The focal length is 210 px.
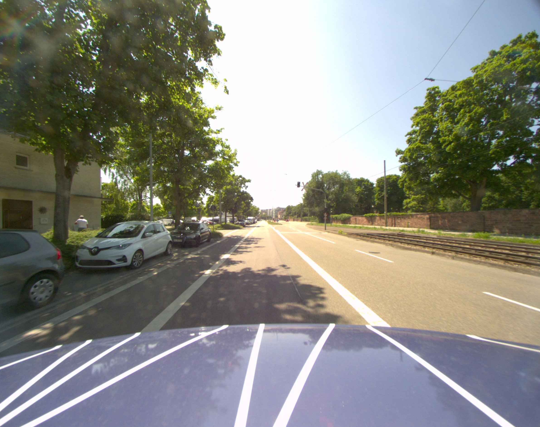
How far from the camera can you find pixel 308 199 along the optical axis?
7324 cm

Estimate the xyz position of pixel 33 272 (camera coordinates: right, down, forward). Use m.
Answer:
(-4.24, 1.05, 3.51)

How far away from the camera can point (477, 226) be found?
2036cm

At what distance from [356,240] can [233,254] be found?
11.3 meters

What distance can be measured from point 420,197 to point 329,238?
268 ft

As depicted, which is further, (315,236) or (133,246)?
(315,236)

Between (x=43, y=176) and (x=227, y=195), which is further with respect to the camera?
(x=227, y=195)

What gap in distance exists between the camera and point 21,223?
1150cm

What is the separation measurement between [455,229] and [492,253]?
46.4 feet

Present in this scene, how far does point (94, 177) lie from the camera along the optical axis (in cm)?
1609

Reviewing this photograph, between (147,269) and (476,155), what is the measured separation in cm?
2350

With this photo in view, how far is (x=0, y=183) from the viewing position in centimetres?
1072

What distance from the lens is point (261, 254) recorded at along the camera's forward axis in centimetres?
1008

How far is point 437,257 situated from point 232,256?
29.8ft

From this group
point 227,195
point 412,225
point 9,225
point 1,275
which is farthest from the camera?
point 227,195

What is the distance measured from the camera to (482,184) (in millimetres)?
20821

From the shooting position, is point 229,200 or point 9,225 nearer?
point 9,225

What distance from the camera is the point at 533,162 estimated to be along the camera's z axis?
62.9 ft

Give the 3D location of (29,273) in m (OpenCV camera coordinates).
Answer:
(-4.25, 1.06, 3.46)

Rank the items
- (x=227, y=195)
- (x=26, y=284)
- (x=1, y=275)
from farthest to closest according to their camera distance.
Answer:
(x=227, y=195) > (x=26, y=284) > (x=1, y=275)

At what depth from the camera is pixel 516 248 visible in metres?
12.3

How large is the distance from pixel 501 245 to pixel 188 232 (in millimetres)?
18949

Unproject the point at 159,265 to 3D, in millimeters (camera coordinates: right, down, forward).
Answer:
(-4401, 2034, 7946)
